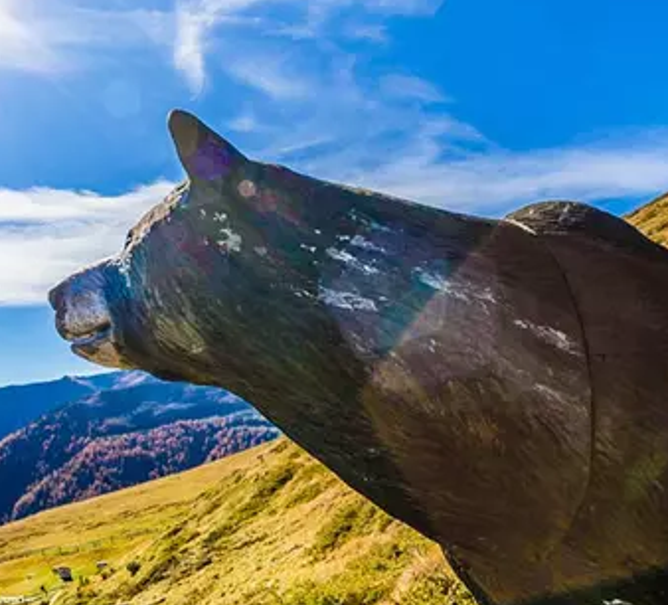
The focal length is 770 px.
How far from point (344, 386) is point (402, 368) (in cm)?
40

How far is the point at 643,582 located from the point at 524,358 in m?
1.75

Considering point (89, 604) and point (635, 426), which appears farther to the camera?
point (89, 604)

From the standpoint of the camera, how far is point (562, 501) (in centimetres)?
496

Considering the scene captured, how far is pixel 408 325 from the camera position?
4.67 meters

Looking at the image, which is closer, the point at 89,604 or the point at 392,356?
the point at 392,356

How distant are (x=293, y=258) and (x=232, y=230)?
47 centimetres

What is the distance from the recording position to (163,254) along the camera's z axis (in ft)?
17.0

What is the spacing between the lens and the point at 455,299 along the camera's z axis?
466 cm

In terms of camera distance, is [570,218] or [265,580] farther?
[265,580]

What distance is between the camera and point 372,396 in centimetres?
485

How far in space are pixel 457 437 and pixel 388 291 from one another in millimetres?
990

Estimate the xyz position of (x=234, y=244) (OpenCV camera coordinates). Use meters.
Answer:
(-0.65, -0.38, 4.91)

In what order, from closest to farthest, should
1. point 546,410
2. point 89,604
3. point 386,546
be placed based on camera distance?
point 546,410
point 386,546
point 89,604

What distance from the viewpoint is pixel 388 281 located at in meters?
4.70

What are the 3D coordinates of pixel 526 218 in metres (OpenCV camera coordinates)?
(1.25, -0.56, 5.05)

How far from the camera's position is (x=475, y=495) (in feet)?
16.6

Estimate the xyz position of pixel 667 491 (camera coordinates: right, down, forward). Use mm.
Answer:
(2025, 1132, 4973)

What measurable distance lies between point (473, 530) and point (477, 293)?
5.40 feet

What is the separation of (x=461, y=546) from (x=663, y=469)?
142 cm

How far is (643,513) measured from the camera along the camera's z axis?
500 cm

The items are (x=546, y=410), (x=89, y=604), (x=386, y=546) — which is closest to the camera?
(x=546, y=410)

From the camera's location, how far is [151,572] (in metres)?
48.4
